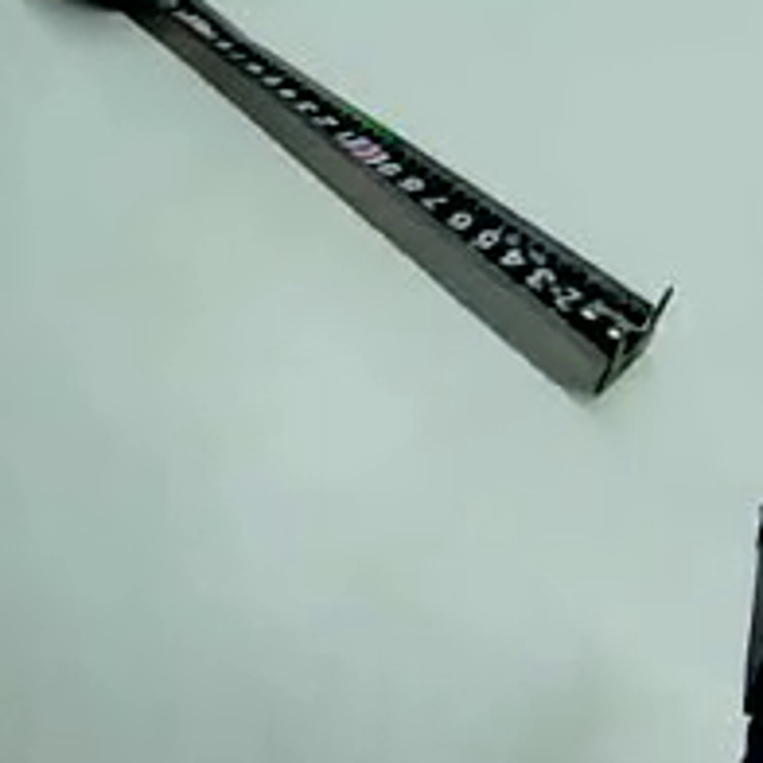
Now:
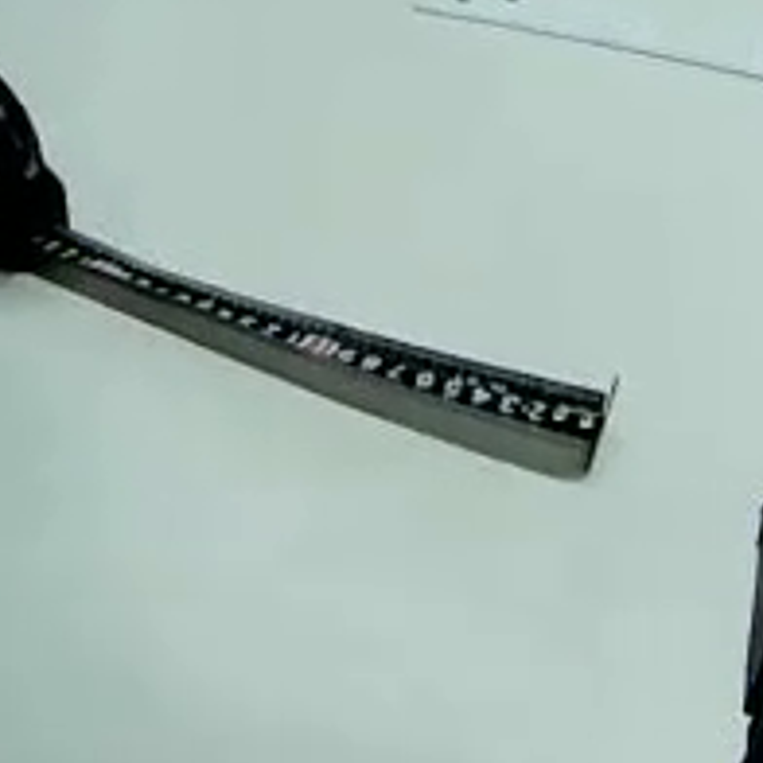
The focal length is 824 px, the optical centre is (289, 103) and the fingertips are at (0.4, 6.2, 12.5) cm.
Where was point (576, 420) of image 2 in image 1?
[607, 326]
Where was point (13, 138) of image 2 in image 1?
out of view
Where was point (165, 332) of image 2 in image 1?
[227, 100]
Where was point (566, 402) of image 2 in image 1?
[605, 300]
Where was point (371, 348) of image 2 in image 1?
[419, 169]
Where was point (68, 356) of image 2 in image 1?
[123, 98]
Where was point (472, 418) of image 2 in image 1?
[497, 283]
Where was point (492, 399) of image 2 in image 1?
[525, 266]
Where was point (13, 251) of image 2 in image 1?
out of view
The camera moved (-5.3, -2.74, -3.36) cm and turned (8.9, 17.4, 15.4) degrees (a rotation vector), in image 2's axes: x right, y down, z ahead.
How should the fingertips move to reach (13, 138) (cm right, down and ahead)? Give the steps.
In image 1: out of view, so can't triangulate
Estimated depth ~ 32.4 cm
Right of the camera ~ -11.3 cm
Down from the camera ~ 1.4 cm
Offset = (right, down, depth) - fingertips = (-11.3, 1.4, 32.4) - (0.4, 6.2, 12.5) = (-11.7, -4.8, 19.9) cm
Would closing now pinch that exact spot? no
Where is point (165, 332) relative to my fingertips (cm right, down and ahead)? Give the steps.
In image 1: (227, 100)
Lens distortion: small
Without the rotation = (227, 100) rotated by (-8.9, -17.4, -15.4) degrees = (-19, 287)
Disparity in x = -19 - 165 = -184 px
Pixels from centre = -19 - 289 = -308 px
Depth = (focal length * move right - pixels from centre * move ahead) / disparity = (824 * (-5.3) - (-308) * (-3.36)) / (-184) = (-4367.2 - 1034.88) / (-184) = -5402.08 / (-184) = 29.4 cm
Right of the camera ~ -4.6 cm
Down from the camera ~ 8.5 cm
Offset = (right, down, depth) - fingertips = (-4.6, 8.5, 29.4) - (0.4, 6.2, 12.5) = (-5.0, 2.3, 16.9) cm
Would closing now pinch that exact spot? no
